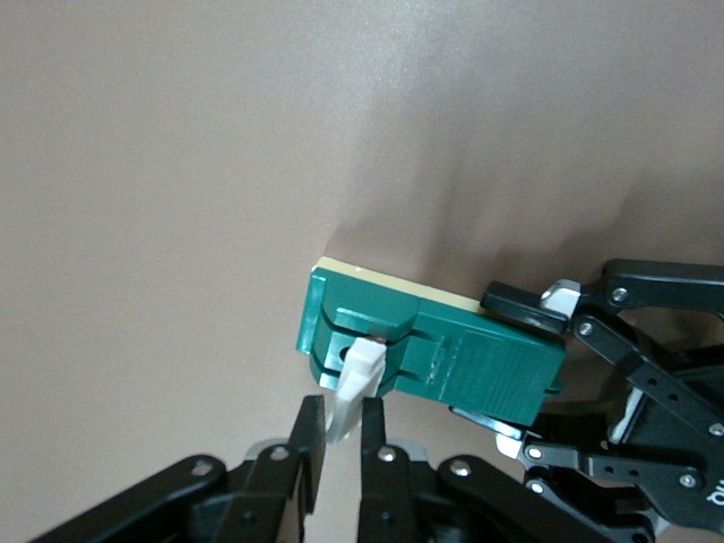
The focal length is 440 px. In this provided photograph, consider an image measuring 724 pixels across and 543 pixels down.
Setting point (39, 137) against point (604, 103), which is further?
point (39, 137)

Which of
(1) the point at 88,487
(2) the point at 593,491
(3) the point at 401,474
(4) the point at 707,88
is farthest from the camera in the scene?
(1) the point at 88,487

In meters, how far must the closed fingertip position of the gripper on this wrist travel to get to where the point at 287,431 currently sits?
0.10

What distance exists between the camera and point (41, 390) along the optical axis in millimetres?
279

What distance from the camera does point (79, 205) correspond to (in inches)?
9.21

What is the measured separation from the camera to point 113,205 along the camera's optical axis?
0.23m

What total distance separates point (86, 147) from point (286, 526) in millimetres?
215

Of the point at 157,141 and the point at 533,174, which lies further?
the point at 157,141

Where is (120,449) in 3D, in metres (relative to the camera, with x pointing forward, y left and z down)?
(0.284, 0.160, 0.116)

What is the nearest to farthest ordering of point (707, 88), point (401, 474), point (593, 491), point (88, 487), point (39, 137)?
point (401, 474)
point (707, 88)
point (593, 491)
point (39, 137)
point (88, 487)

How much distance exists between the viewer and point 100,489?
0.30 meters

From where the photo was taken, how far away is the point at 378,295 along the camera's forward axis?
19.1 centimetres

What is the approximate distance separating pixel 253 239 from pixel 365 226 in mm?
58

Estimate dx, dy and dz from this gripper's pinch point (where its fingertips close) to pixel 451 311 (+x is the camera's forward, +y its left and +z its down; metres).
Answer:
(0.029, -0.049, -0.043)

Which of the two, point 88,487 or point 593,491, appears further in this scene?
point 88,487

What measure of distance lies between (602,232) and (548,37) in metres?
0.09

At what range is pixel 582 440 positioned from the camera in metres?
0.19

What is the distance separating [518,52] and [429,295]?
109mm

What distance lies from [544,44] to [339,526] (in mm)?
286

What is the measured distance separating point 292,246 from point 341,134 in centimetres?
6.0

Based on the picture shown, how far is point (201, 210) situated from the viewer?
22.2 centimetres

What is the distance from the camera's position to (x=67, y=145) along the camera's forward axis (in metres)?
0.23

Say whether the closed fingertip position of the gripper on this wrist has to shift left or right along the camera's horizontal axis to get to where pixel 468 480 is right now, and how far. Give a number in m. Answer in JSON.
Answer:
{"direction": "right", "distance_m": 0.036}

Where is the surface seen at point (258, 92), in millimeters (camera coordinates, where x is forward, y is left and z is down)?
(200, 49, -83)

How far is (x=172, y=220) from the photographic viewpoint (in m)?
0.23

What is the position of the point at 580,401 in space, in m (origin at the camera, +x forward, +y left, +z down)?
(0.220, -0.109, 0.065)

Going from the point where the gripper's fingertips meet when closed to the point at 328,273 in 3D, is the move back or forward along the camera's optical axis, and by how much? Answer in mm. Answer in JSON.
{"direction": "forward", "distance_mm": 37}
